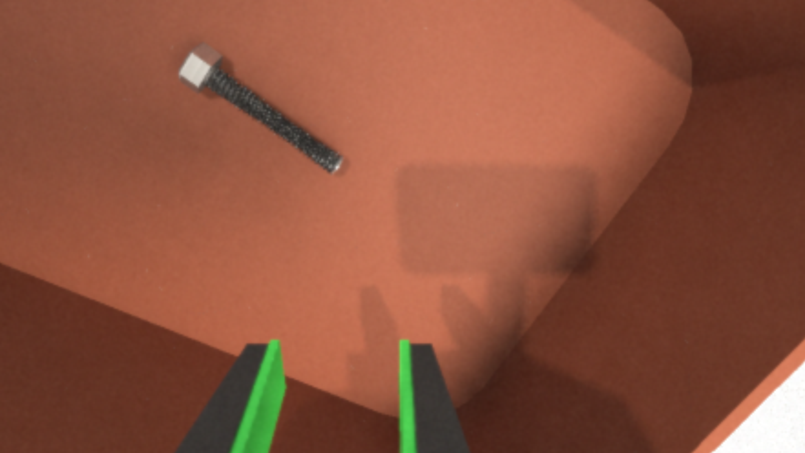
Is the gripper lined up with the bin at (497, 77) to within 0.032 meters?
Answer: No.
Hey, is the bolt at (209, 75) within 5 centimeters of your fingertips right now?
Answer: No.
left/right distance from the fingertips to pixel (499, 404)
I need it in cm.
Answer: Approximately 5.5 centimeters right.
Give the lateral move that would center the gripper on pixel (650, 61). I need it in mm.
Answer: Approximately 99 millimeters right.
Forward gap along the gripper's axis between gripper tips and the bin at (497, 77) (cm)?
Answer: 8.7 centimeters from the fingertips.
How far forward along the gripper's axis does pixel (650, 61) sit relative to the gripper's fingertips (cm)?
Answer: Looks like 9.2 centimeters.
